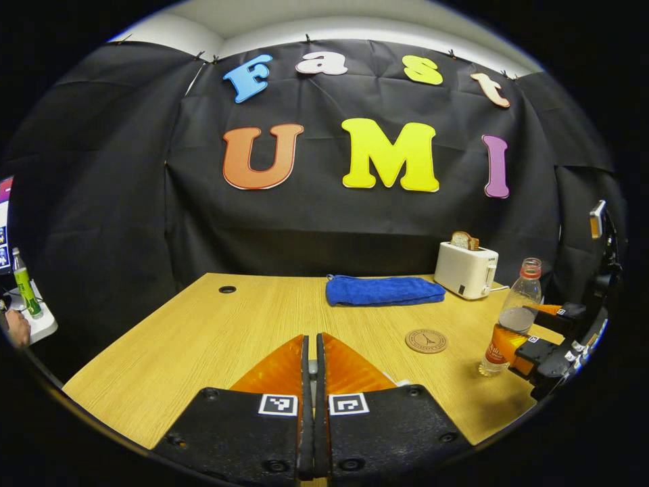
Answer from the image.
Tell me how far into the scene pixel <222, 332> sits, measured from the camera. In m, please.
The range from the camera to pixel <222, 332> is 0.369 metres.
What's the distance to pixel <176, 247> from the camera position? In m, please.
The estimated depth of pixel <176, 247> from the camera is 0.713 metres.
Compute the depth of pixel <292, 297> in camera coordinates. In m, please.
The distance from the camera to pixel <292, 297> comes out to 0.579 metres.
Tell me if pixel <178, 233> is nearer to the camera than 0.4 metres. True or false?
false
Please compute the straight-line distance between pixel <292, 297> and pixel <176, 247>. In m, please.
Straight-line distance, pixel <292, 297> to pixel <176, 247>: 0.535 metres.
